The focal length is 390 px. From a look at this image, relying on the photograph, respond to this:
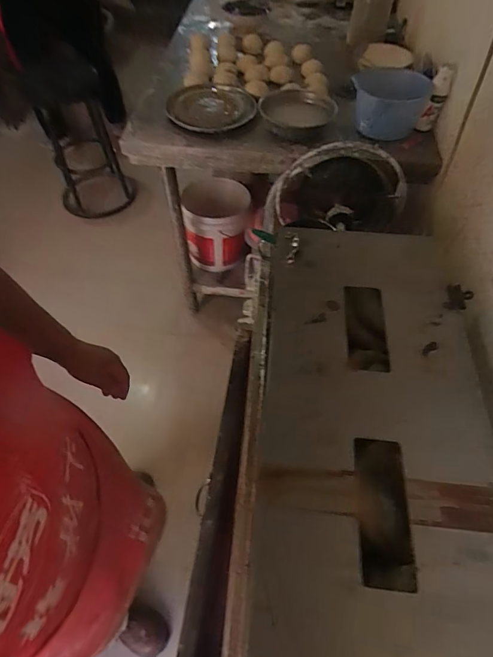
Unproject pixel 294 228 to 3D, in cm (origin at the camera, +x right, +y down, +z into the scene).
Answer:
(8.6, -17.8, 69.7)

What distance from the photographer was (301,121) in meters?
1.072

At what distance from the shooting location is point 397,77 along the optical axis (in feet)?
3.131

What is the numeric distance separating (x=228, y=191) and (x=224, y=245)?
0.195m

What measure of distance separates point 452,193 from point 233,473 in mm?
767

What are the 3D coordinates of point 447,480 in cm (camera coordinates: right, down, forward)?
(23.2, 17.6, 45.1)

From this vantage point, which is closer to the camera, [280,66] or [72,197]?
[280,66]

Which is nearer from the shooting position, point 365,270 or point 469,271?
point 365,270

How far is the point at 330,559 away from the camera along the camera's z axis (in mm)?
403

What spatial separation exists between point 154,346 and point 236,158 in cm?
97.4

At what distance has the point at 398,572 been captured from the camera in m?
0.461

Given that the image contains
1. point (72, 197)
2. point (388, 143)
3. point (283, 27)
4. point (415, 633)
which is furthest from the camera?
point (72, 197)

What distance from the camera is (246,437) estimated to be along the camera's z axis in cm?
70.4

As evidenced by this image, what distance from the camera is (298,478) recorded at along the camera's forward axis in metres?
0.441

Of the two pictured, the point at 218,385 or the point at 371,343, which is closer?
the point at 371,343

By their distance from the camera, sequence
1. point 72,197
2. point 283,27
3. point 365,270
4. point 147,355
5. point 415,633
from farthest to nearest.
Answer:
1. point 72,197
2. point 147,355
3. point 283,27
4. point 365,270
5. point 415,633

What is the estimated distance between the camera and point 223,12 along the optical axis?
1.152 m

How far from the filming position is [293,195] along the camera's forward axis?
56.32 inches

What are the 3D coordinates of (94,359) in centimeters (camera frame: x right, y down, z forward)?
(-23.4, 4.8, 60.3)

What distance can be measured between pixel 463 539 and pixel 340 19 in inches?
64.47

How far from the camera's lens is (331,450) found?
45.8cm

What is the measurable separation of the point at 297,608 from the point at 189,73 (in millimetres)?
1237

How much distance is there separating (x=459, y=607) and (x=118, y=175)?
205.5 cm
